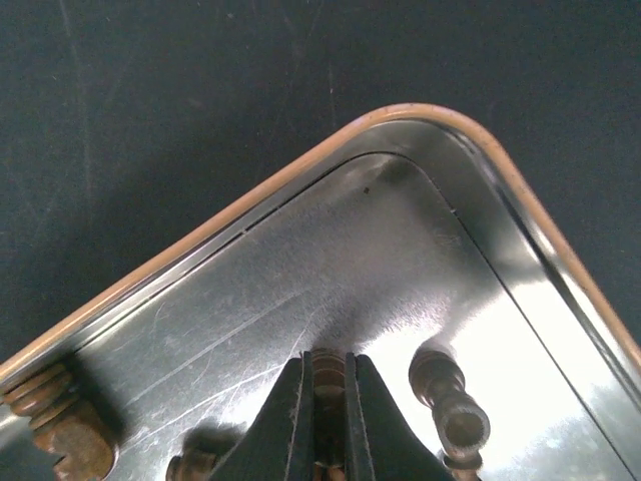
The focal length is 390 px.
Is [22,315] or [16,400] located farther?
[22,315]

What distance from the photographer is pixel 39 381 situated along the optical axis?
116 millimetres

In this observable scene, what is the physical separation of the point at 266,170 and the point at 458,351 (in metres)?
0.085

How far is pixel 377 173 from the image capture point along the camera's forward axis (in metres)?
0.123

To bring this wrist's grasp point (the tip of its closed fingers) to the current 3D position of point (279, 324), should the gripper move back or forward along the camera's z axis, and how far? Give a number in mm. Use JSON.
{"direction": "forward", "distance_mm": 32}

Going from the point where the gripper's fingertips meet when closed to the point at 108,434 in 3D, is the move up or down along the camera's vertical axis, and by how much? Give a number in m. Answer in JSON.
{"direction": "down", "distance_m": 0.028}

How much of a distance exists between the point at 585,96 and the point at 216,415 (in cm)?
15.8

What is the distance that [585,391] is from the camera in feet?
0.398

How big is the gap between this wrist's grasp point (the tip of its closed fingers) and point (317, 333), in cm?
3.2

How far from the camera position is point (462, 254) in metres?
0.124

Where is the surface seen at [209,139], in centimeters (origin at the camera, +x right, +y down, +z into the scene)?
(-3.5, -3.4, 12.9)

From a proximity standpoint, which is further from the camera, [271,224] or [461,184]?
[271,224]

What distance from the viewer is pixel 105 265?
132 millimetres

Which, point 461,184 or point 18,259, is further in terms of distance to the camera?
point 18,259

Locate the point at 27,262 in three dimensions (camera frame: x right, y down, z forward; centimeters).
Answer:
(-9.9, 0.7, 13.3)

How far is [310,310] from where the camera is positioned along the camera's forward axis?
0.127 m

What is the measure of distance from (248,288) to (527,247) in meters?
0.081

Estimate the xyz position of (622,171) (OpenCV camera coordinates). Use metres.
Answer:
(0.098, -0.022, 0.124)

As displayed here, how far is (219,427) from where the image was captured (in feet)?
0.427

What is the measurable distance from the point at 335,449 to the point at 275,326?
0.055 meters

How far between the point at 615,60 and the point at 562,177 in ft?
0.130

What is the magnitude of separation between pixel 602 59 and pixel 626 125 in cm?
2.2

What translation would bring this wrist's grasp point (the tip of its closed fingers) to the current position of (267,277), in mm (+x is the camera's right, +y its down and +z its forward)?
(-18, -22, 31)

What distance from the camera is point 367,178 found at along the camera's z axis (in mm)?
124

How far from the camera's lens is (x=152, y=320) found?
129mm
